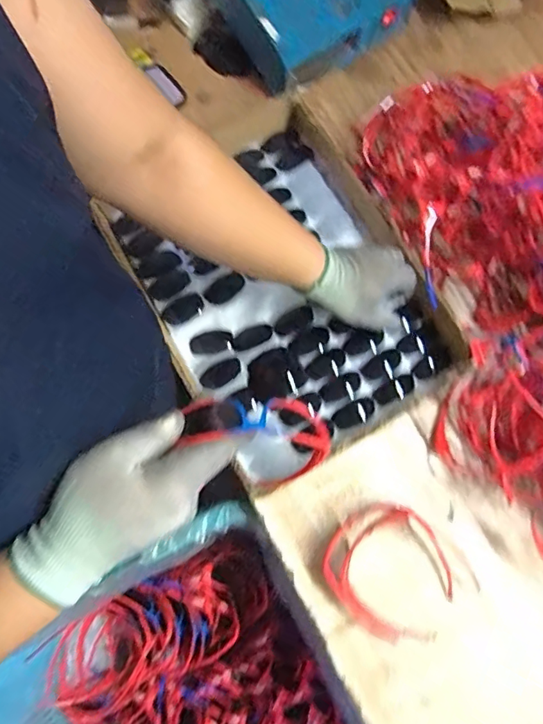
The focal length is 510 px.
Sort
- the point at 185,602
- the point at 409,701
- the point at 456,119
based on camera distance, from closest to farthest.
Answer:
1. the point at 409,701
2. the point at 456,119
3. the point at 185,602

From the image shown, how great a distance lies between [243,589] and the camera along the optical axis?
84.8 centimetres

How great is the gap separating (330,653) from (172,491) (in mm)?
375

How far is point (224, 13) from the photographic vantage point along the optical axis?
0.725m

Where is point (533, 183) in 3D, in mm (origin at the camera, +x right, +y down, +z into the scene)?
(280, -190, 544)

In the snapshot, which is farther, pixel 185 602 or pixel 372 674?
pixel 185 602

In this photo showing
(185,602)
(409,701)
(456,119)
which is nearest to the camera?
(409,701)

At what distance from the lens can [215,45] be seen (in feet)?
2.465

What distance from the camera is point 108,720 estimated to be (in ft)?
2.581

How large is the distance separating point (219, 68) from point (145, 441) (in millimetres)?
643

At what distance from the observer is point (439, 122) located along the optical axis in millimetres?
694

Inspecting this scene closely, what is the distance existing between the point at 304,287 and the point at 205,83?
1.428 ft

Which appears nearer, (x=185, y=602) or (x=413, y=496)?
(x=413, y=496)

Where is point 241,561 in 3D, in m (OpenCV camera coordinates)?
(-0.049, 0.324, 0.825)

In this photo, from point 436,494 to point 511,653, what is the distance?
19.4cm

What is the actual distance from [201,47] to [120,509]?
28.24 inches

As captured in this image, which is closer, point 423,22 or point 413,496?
point 413,496

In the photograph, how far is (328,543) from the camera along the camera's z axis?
0.604 meters

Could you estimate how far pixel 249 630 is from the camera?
84.3cm

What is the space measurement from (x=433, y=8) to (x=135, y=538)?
0.855m

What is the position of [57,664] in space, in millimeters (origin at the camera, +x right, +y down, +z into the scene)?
(-332, 469, 790)

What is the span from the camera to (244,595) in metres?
0.844

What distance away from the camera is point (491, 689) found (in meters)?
0.586
